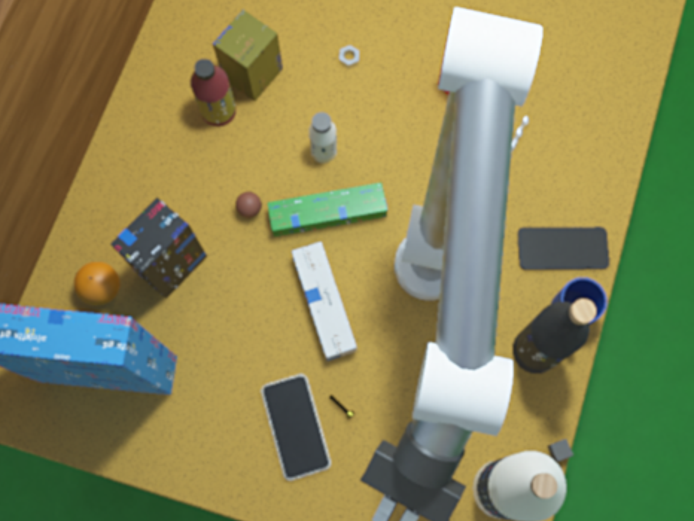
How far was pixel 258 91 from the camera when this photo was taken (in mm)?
1476

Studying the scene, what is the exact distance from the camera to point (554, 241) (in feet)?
4.65

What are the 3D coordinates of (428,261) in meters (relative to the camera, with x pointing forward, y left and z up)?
(1.242, -0.116, -0.001)

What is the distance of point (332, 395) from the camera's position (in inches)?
53.17

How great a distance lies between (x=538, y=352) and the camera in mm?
1231

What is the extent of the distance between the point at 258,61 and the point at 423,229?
16.25 inches

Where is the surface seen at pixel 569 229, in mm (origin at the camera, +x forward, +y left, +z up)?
(1422, -369, 51)

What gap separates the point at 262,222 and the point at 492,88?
624mm

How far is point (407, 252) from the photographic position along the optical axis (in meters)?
1.24

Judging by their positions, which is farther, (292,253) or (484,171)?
(292,253)

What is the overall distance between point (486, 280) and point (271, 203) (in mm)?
575

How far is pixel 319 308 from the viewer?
1357 millimetres

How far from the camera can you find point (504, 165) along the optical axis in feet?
2.98

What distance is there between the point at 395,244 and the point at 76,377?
1.724 feet

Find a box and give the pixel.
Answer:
(160,247)

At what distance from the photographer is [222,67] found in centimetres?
145.3

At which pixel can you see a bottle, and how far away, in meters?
(553, 335), 1.167 meters
